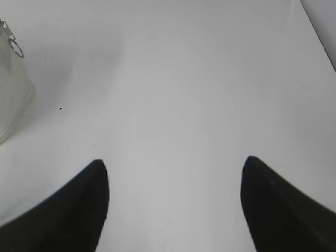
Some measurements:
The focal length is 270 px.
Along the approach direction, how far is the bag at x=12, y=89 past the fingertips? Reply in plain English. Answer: 25.2 centimeters or so.
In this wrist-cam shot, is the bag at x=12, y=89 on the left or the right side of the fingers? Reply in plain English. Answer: Left for the bag at x=12, y=89.
